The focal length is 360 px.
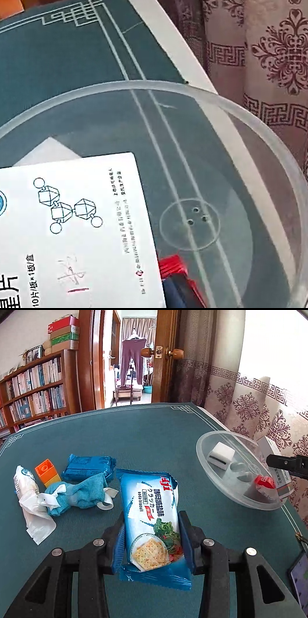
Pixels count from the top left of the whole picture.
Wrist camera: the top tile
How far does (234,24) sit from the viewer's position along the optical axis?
0.671m

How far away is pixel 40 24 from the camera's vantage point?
0.426 meters

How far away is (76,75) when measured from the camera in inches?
13.12

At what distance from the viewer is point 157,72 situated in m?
0.321

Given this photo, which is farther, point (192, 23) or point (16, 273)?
point (192, 23)

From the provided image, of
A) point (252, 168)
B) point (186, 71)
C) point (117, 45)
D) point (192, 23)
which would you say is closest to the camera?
point (252, 168)

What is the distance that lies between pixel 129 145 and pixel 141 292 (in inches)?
6.21

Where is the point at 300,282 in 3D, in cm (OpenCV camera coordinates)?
(7.1, 5.6, 15.0)

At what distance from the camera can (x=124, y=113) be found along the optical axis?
0.843 ft

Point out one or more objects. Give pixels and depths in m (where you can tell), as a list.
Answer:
- clear plastic bowl (270,161)
- white medicine box (66,255): 0.108 m

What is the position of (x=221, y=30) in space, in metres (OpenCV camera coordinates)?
(0.148, -0.249, 0.695)

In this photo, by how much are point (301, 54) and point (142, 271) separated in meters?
0.482

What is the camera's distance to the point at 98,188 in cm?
12.2

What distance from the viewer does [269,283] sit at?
18.1 centimetres

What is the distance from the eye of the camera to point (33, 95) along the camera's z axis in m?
0.321

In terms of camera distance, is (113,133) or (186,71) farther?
(186,71)

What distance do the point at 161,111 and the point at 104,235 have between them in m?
0.152
